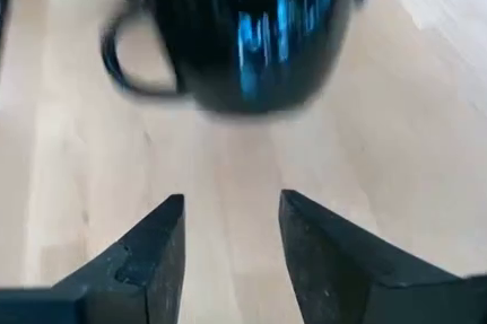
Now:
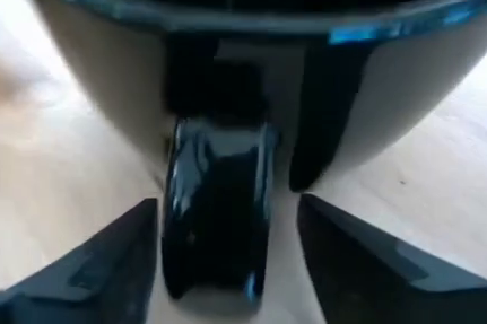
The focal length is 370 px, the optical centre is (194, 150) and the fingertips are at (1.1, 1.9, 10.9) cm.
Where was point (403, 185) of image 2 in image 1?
[365, 154]
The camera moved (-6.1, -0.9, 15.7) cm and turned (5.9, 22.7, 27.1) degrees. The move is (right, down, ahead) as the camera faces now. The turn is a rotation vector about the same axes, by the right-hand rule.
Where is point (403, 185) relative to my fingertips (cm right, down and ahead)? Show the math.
In image 1: (365, 154)
Lens distortion: small
Corrected for the turn = (365, 154) rotated by (-5.9, -22.7, -27.1) degrees = (206, 150)
Shift in x = 206 - 403 = -197 px
Pixels from centre = 206 - 194 = 12 px
Depth = (focal length * move right - pixels from centre * move ahead) / shift = (370 * (-6.1) - 12 * 15.7) / (-197) = (-2257 - 188.4) / (-197) = -2445.4 / (-197) = 12.4 cm
Right of the camera = (x - centre x) * depth / focal length = (403 - 194) * 12.4 / 370 = 7.0 cm
Down from the camera = (y - centre y) * depth / focal length = (185 - 150) * 12.4 / 370 = 1.2 cm
Offset = (right, down, depth) - fingertips = (7.0, 1.2, 12.4) - (1.1, 1.9, 10.9) = (5.9, -0.7, 1.5) cm
Would the fingertips close on that exact spot? no
